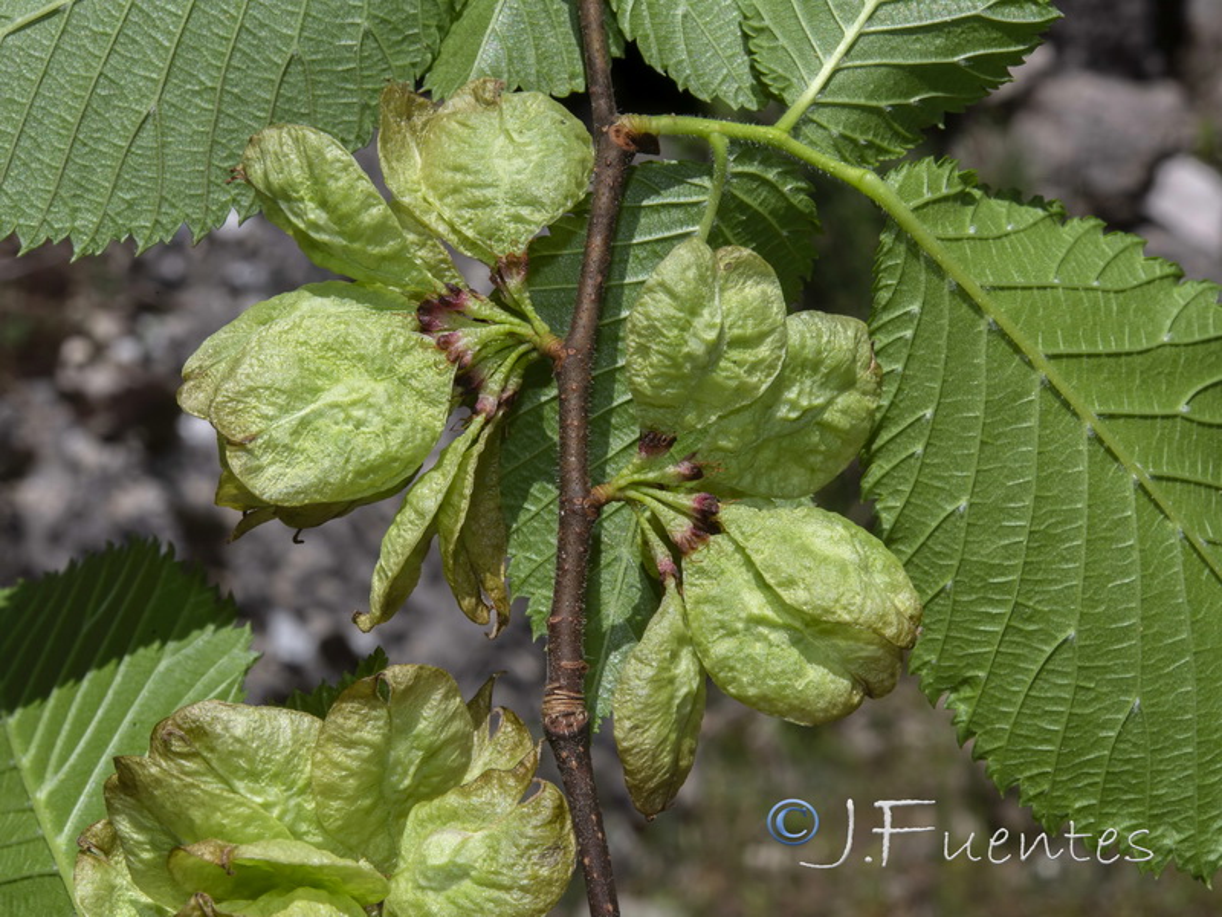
camera range to the leaf underside at (611, 402):
155 mm
closer one (point (1187, 590), point (214, 775)):
point (214, 775)
camera-to-point (384, 370) distance:
139 mm
